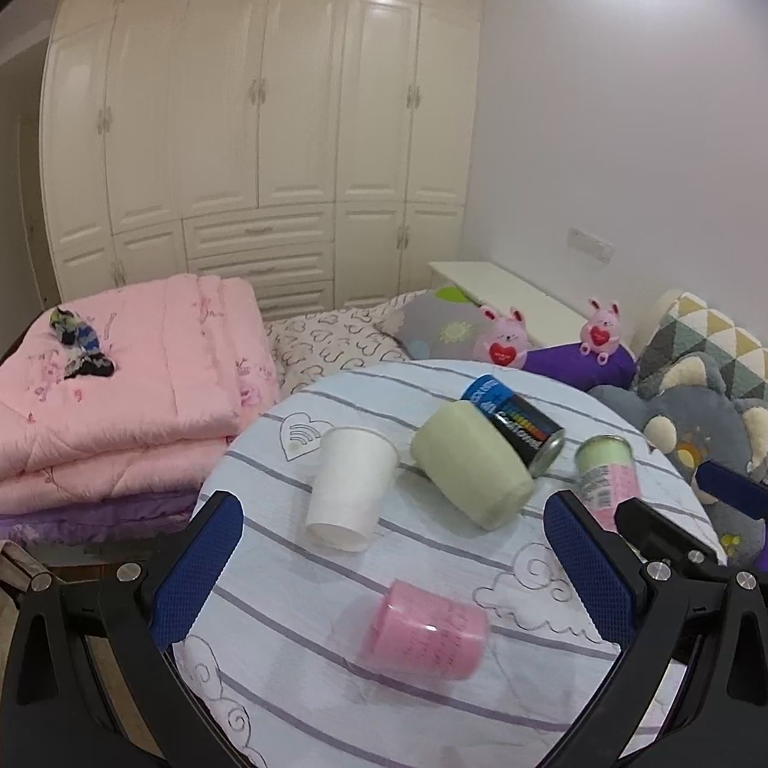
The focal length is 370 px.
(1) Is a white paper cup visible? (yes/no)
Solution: yes
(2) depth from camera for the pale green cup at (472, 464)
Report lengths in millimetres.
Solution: 296
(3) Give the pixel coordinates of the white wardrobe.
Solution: (257, 147)
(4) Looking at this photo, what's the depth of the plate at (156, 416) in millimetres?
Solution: not in the image
